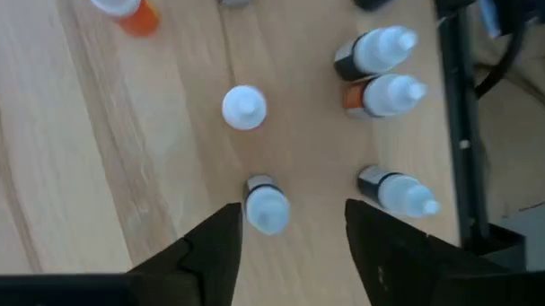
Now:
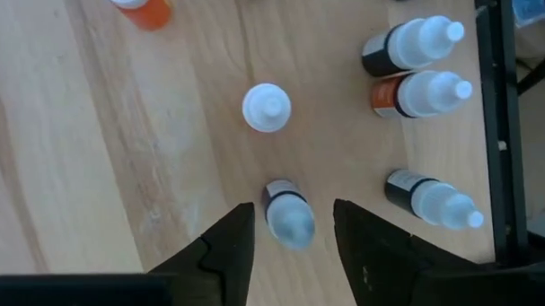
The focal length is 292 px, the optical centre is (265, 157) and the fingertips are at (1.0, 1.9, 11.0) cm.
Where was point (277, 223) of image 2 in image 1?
[255, 213]
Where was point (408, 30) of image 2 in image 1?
[370, 39]
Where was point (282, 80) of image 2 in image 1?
[260, 83]
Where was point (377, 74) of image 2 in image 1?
[348, 78]
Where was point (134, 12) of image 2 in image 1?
[123, 20]
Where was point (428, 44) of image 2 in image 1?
[387, 51]
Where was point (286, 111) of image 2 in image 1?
[263, 111]
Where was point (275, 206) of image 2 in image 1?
[254, 198]
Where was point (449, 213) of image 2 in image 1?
[410, 203]
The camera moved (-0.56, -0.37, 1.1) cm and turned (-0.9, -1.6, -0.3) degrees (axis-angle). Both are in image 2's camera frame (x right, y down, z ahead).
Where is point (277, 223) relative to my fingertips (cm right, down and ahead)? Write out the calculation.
Match in image 1: (255, 213)
Lens distortion: small
Corrected for the turn = (255, 213) rotated by (0.9, 1.6, 0.3) degrees = (263, 208)
Disparity in y = 208 − 223 = -15 px
Pixels from centre = 208 − 157 = 51 px
Depth = (focal length × move down − pixels from centre × move ahead) / disparity = (292 × (-0.37) − 51 × 1.1) / (-15) = (-108.04 − 56.1) / (-15) = -164.14 / (-15) = 10.9 cm
Right of the camera = (x − centre x) × depth / focal length = (277 − 265) × 10.9 / 292 = 0.4 cm
Down from the camera = (y − centre y) × depth / focal length = (223 − 157) × 10.9 / 292 = 2.5 cm
From the fingertips = (right, down, depth) − fingertips = (0.4, 2.5, 10.9) − (1.0, 1.9, 11.0) = (-0.6, 0.6, -0.1) cm
Would the fingertips close on that exact spot? yes
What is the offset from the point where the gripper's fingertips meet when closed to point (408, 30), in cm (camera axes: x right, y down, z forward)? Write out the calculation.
Match in image 1: (370, 39)
Lens distortion: small
Corrected for the turn = (370, 39) rotated by (0.9, 1.6, 0.3) degrees = (381, 33)
Disparity in x = 381 − 408 = -27 px
Pixels from centre = 381 − 265 = 116 px
Depth = (focal length × move right − pixels from centre × move ahead) / disparity = (292 × (-0.56) − 116 × 1.1) / (-27) = (-163.52 − 127.6) / (-27) = -291.12 / (-27) = 10.8 cm
Right of the camera = (x − centre x) × depth / focal length = (408 − 265) × 10.8 / 292 = 5.3 cm
Down from the camera = (y − centre y) × depth / focal length = (30 − 157) × 10.8 / 292 = -4.7 cm
From the fingertips = (right, down, depth) − fingertips = (5.3, -4.7, 10.8) − (1.0, 1.9, 11.0) = (4.3, -6.6, -0.2) cm
Would the fingertips close on that exact spot? no
